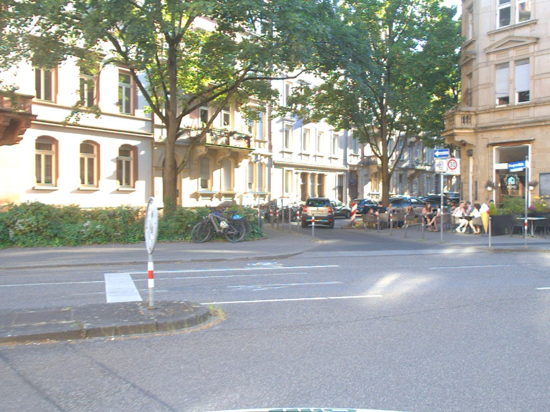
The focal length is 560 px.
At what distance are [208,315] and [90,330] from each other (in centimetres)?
142

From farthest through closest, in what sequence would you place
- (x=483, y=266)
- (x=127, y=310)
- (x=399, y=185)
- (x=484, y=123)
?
(x=399, y=185), (x=484, y=123), (x=483, y=266), (x=127, y=310)

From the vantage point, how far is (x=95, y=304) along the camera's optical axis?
7299 millimetres

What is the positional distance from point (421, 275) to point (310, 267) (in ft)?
9.48

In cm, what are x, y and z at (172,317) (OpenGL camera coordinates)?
(-121, -125, -656)

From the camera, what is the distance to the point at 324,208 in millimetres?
30205

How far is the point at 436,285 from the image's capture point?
987 centimetres

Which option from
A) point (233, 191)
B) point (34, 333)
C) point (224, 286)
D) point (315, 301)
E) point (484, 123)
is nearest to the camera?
point (34, 333)

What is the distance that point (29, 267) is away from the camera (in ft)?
44.4

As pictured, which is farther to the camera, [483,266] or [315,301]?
[483,266]

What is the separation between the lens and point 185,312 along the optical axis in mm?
6815

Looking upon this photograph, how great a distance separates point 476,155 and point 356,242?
1166cm

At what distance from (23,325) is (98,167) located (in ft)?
78.4

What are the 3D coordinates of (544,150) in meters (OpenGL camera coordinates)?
(12.31, 2.40, -25.17)

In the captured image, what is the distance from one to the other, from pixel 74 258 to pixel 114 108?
53.2ft

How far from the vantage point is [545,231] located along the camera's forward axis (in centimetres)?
2365

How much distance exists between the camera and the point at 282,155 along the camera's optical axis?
42644 mm

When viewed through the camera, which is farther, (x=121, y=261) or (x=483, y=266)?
(x=121, y=261)

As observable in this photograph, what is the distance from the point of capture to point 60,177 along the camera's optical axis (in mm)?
26983

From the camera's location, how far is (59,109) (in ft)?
88.3

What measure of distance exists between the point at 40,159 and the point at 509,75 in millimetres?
22919

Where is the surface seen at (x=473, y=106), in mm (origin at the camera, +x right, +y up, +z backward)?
(10061, 4807, -27994)

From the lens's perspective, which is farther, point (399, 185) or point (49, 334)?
point (399, 185)
